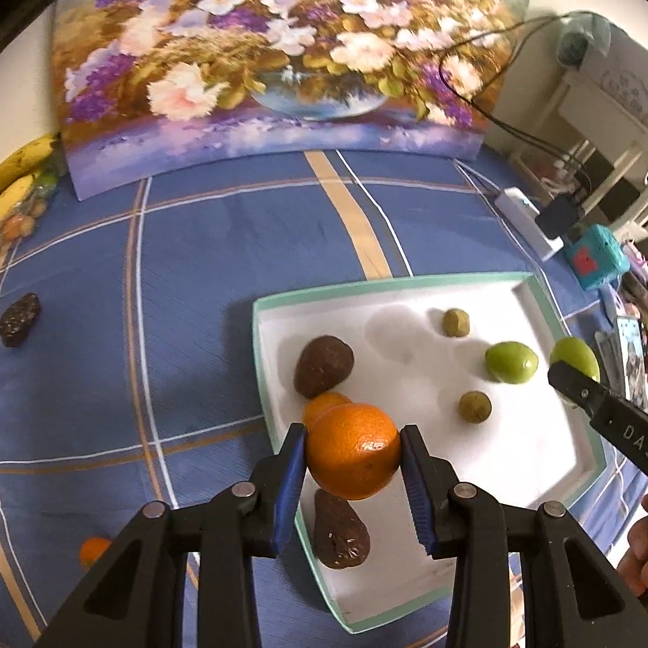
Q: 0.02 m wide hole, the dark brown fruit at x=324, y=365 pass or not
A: nope
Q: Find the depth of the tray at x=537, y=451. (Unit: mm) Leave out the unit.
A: 234
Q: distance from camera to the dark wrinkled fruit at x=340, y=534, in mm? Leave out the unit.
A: 155
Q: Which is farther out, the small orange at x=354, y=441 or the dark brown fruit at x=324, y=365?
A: dark brown fruit
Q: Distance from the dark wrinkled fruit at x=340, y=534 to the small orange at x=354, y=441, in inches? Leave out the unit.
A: 3.7
